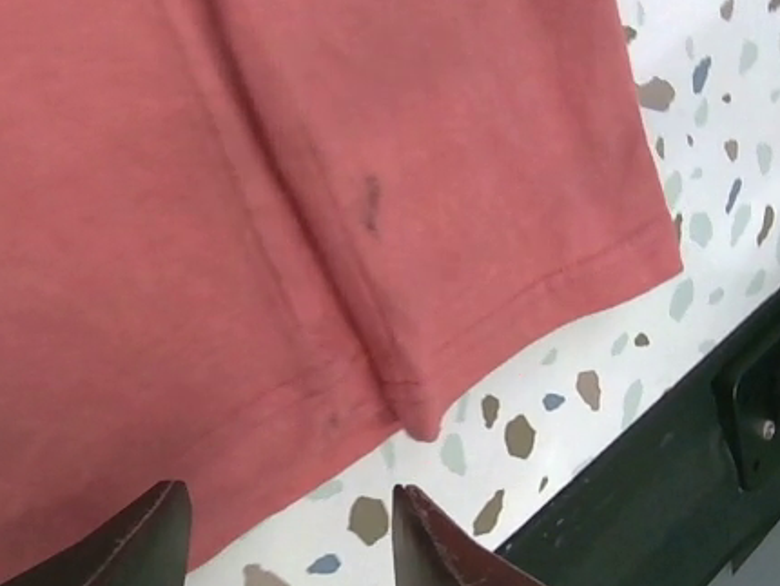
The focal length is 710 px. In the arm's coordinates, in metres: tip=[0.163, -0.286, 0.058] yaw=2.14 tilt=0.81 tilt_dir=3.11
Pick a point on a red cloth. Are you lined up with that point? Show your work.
Red cloth: at (107, 218)
Going straight down, the gripper lands at: (197, 436)
Offset right in the picture ≈ -0.021 m
Offset up in the picture ≈ 0.058 m
Picture right, in the arm's axes = (cos(yaw), sin(yaw)) = (cos(2.14), sin(2.14)) = (-0.539, 0.842)
Picture up, in the arm's axes = (-sin(yaw), cos(yaw)) = (-0.842, -0.539)
Move = offset right * picture right + offset up * picture up = -0.021 * (-0.539, 0.842) + 0.058 * (-0.842, -0.539) = (-0.038, -0.049) m
New position = tip + move = (0.163, -0.286) + (-0.038, -0.049) = (0.125, -0.335) m
Distance to move = sqrt((-0.038)^2 + (-0.049)^2) = 0.062 m
Lined up (within 0.02 m)? 0.062 >= 0.02, so no
